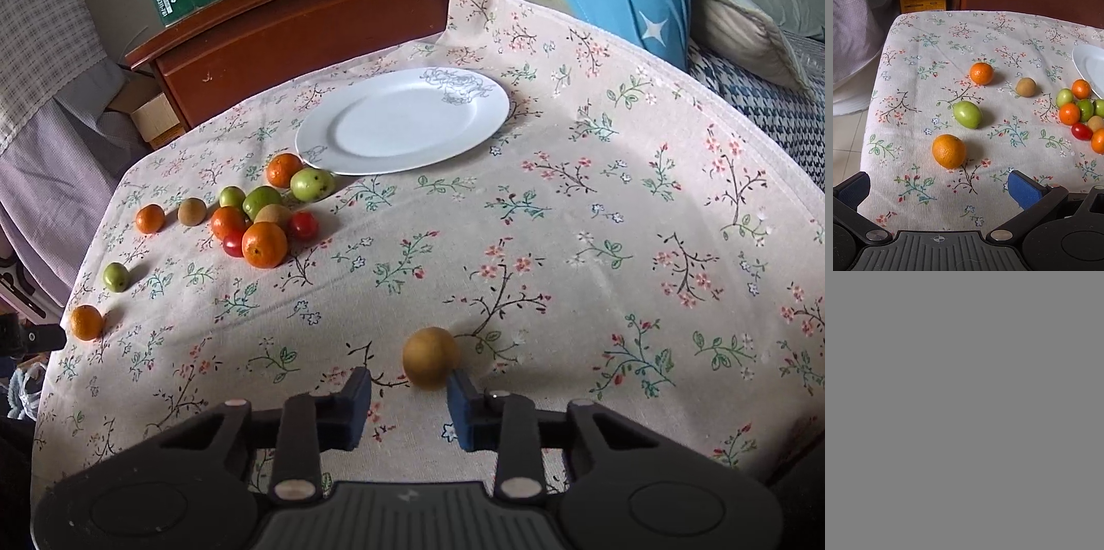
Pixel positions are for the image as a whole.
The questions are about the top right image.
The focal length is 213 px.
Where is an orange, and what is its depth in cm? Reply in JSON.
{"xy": [948, 151], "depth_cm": 19.4}
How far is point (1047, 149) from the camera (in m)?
0.229
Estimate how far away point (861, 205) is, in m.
0.184
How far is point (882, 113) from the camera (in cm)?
25.1
